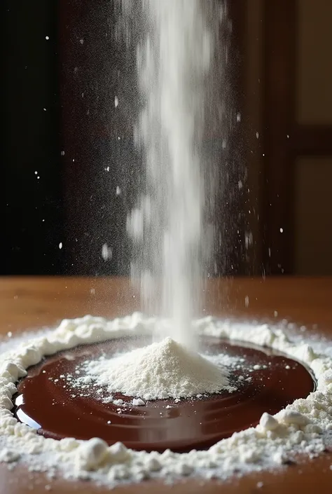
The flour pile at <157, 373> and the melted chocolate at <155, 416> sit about 2.6 inches from each other.
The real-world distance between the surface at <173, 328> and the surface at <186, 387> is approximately 6.2 inches.
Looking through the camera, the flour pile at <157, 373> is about 34.5 inches away.
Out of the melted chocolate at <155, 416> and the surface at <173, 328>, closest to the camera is the melted chocolate at <155, 416>.
